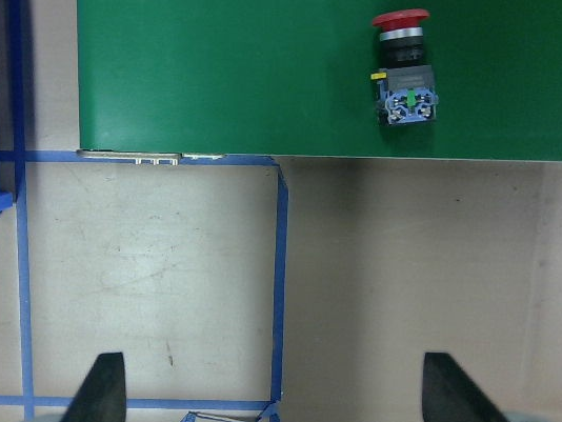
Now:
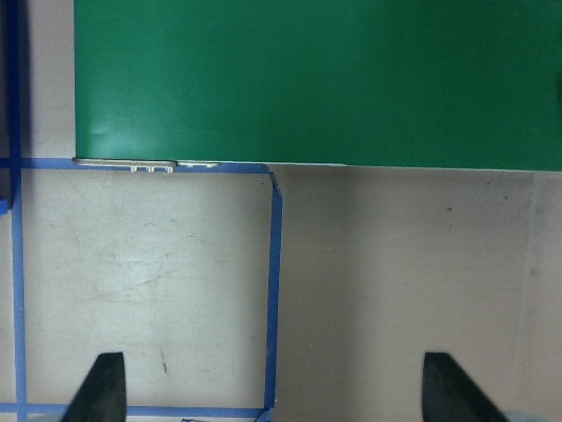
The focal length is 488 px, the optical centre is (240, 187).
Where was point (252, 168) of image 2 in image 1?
[257, 160]
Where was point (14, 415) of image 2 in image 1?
[21, 408]
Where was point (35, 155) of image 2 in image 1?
[39, 148]
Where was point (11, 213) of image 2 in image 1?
[15, 206]
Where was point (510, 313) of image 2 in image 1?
[519, 304]
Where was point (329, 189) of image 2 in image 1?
[336, 181]
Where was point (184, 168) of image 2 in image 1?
[189, 161]
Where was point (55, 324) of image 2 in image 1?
[61, 317]
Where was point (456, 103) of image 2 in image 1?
[464, 93]
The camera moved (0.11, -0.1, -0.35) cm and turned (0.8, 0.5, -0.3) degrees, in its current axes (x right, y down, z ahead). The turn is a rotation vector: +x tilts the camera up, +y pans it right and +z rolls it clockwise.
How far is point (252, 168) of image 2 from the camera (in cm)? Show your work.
Match in image 1: (257, 160)
Lens distortion: small
With the camera's turn undone = (257, 160) rotated by (-0.8, -0.5, 0.3) degrees = (253, 167)
Disparity in x = 253 - 252 = 1 px, too small to triangulate
Estimated depth ≈ 45.0 cm
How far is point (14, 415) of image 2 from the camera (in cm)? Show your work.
Match in image 1: (21, 408)
Lens distortion: small
With the camera's turn undone = (21, 408) rotated by (-0.8, -0.5, 0.3) degrees = (13, 416)
Disparity in x = 13 - 14 = -1 px, too small to triangulate
Estimated depth ≈ 47.5 cm
